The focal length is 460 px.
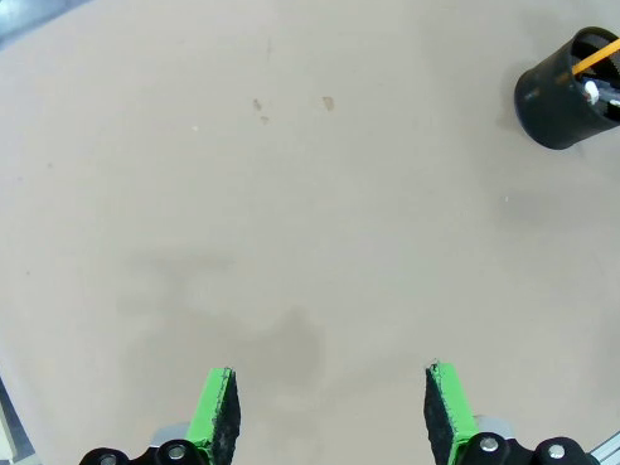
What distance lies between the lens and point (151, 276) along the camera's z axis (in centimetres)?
35.2

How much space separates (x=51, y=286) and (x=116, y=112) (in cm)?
15.8

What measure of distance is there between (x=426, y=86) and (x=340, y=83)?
0.243ft

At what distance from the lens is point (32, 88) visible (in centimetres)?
35.4

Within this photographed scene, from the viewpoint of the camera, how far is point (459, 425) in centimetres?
10.5

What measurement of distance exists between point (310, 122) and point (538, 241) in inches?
8.77

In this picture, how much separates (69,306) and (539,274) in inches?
16.08

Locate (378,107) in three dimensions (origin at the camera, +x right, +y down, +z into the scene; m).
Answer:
(0.056, -0.104, 0.368)

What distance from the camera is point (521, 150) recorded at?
37.4cm

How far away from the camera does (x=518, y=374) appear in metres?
0.364

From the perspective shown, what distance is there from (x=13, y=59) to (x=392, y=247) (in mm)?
395

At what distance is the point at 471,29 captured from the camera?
37.7cm

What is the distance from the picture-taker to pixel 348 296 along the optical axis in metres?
0.359

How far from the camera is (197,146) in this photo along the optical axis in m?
0.359

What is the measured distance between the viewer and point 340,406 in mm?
355

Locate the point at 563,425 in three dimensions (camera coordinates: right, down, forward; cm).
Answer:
(24.5, 18.2, 36.5)

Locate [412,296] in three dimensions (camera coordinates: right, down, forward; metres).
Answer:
(0.083, 0.052, 0.362)

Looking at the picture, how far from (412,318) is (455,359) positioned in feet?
0.177
